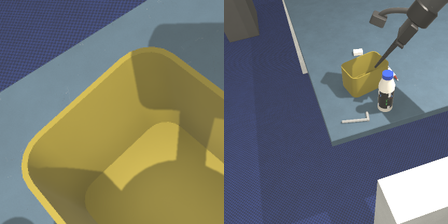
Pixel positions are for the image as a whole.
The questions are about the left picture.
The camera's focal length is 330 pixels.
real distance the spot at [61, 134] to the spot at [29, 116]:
108 millimeters
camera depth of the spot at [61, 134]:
171 millimeters
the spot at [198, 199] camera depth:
204 millimeters
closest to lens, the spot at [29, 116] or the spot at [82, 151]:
the spot at [82, 151]
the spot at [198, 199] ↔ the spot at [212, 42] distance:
124 millimeters
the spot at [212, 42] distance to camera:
259 millimeters
